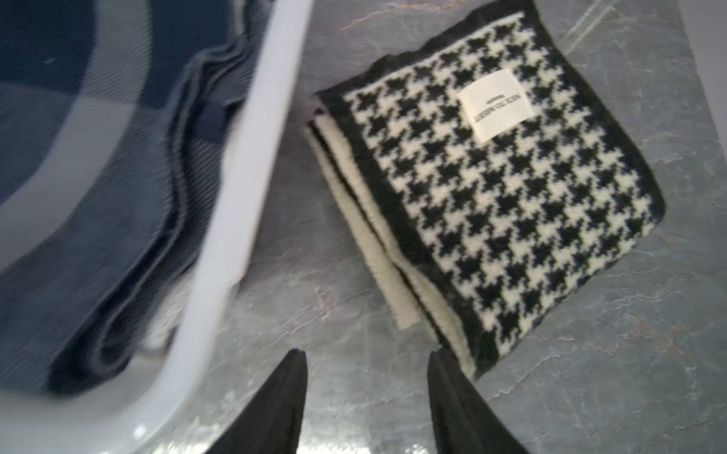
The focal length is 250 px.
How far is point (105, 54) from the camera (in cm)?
14.8
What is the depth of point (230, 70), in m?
0.137
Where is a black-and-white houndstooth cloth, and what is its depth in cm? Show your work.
Position in the image: (491, 188)
Opposite edges: (388, 54), (562, 300)
Size in the image = sqrt((562 - 388)**2 + (300 - 54)**2) = 301 px
True size ~ 20.4 cm
Depth = focal length * true size / size in the image = 250 * 20.4 / 301 = 16.9 cm
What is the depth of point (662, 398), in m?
0.192
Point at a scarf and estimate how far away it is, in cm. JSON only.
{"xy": [78, 156], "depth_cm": 14.0}
